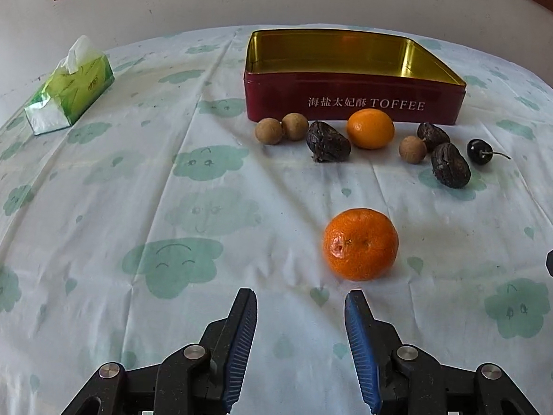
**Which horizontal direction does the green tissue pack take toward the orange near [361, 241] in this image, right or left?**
right

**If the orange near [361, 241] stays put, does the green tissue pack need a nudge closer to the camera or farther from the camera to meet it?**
closer

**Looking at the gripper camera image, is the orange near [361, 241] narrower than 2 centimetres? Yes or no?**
no

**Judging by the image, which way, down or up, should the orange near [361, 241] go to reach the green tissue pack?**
up

